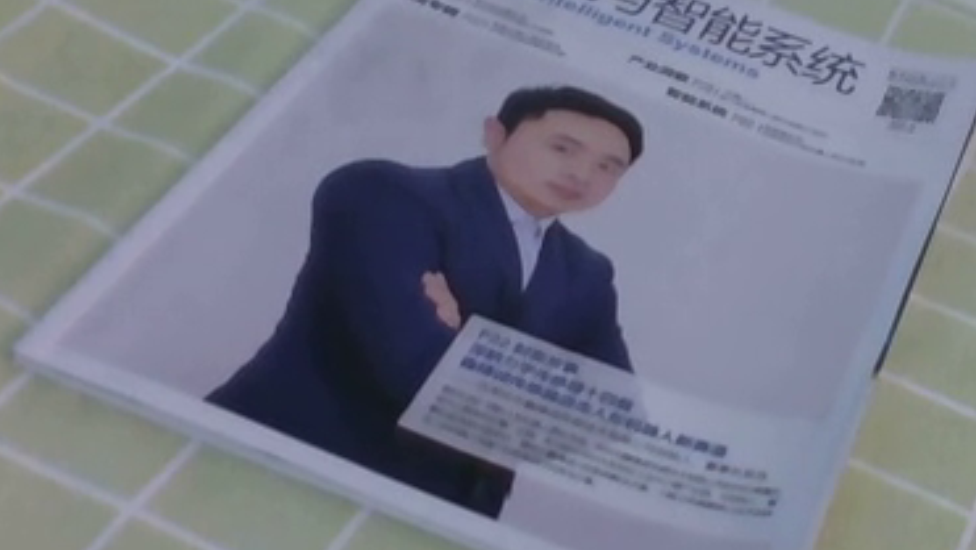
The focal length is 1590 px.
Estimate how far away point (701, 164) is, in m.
0.531
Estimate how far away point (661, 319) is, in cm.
48.1
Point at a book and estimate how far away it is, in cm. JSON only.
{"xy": [540, 272], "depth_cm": 48.3}
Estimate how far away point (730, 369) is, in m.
0.473
